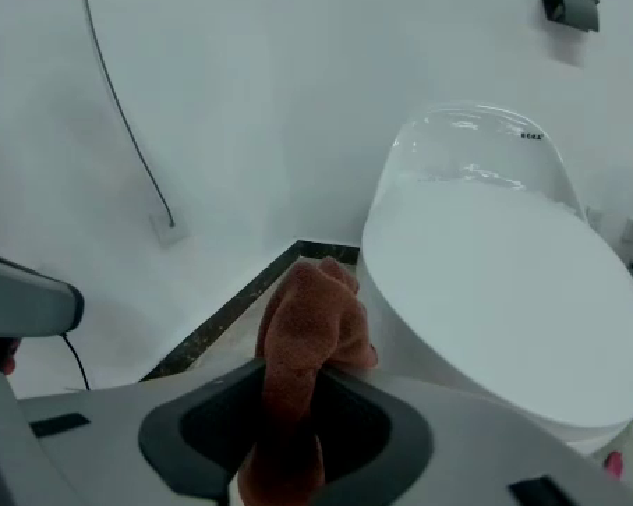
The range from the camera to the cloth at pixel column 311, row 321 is 3.6 in.
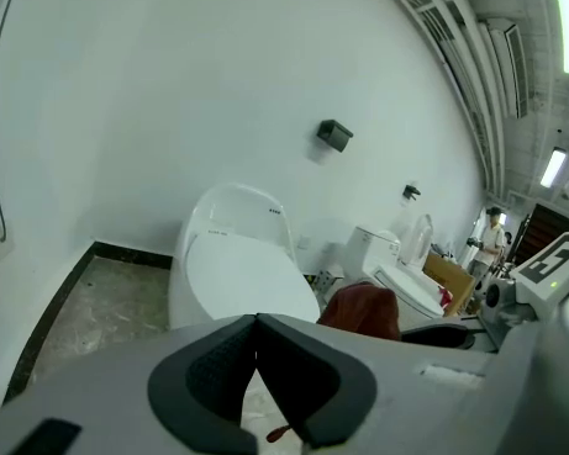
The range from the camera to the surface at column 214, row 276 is 15.9 in.
